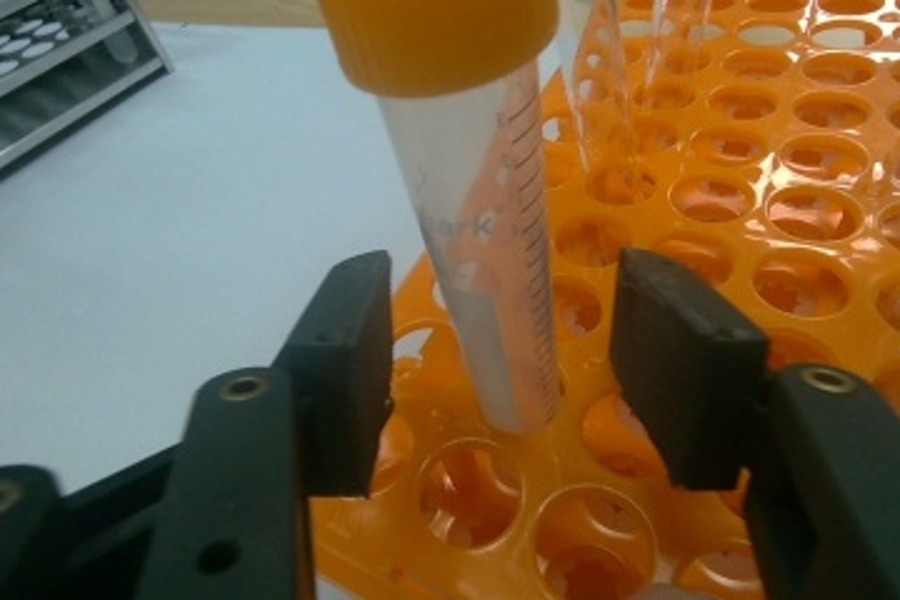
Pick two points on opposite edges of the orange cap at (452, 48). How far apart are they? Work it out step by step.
True span ≈ 1.9 cm
Endpoints: (336, 48), (541, 48)
Apparent span = 541 − 336 = 205 px
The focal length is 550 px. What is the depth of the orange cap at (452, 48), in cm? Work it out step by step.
Distance from the camera = focal length × true span / apparent span = 550 × 1.9 / 205 = 5.1 cm
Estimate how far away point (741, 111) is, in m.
0.162
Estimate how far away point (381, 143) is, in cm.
26.9
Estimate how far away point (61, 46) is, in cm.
31.6
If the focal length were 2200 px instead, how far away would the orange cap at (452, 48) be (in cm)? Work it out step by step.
Distance from the camera = focal length × true span / apparent span = 2200 × 1.9 / 205 = 20.4 cm
